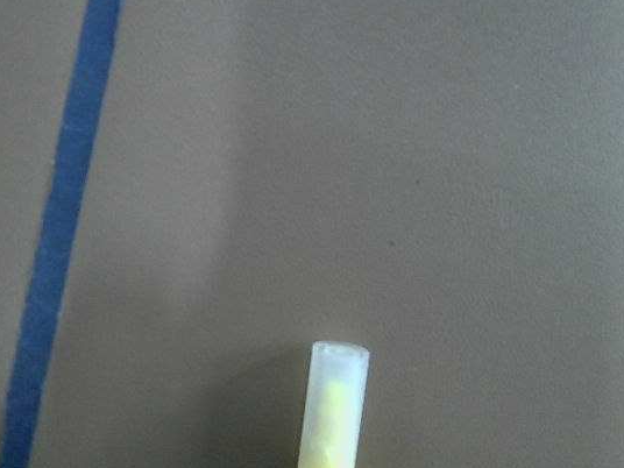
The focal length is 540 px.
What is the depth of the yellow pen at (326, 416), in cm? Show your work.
Physical span ~ 1.6 cm
Edge pixels: (304, 414), (360, 421)
Span in the image = sqrt((360 - 304)**2 + (421 - 414)**2) = 56 px
Distance = focal length * physical span / span in the image = 540 * 1.6 / 56 = 15.4 cm
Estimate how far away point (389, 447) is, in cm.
15.7
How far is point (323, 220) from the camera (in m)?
0.15
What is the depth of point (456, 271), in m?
0.15
